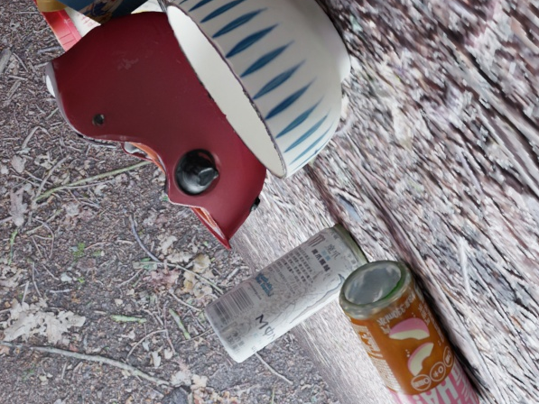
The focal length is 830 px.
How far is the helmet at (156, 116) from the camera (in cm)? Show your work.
Edge pixels: (88, 32), (229, 246)
Actual size ~ 23.6 cm
Apparent size = sqrt((229 - 88)**2 + (246 - 32)**2) = 256 px
Depth = focal length * actual size / apparent size = 830 * 23.6 / 256 = 76.5 cm
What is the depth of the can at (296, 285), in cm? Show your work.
Edge pixels: (219, 338), (358, 245)
Actual size ~ 15.2 cm
Apparent size = sqrt((358 - 219)**2 + (338 - 245)**2) = 167 px
Depth = focal length * actual size / apparent size = 830 * 15.2 / 167 = 75.5 cm
